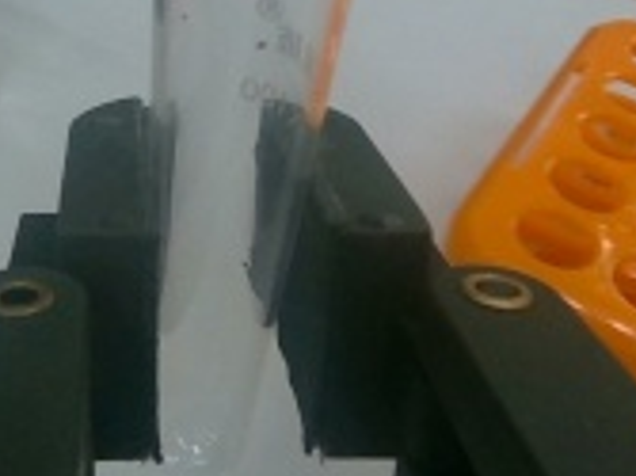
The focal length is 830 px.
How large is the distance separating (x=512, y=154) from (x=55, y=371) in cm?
17.9

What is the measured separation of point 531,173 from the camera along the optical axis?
219 millimetres

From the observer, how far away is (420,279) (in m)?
0.082

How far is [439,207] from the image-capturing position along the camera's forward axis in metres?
0.276

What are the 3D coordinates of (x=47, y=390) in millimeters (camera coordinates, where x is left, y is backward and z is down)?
(20, -59, 11)

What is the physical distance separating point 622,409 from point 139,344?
0.130 feet

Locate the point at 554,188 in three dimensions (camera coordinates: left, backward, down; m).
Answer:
(-0.056, -0.218, -0.013)

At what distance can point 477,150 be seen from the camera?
0.298 meters

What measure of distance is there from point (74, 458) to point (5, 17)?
0.292 m

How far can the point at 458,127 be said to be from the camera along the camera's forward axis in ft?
0.999

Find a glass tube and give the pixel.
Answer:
[253, 81]

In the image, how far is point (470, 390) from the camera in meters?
0.069

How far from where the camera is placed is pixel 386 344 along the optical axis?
0.084m

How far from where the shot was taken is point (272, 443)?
0.693 ft

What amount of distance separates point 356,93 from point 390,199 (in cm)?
23.0
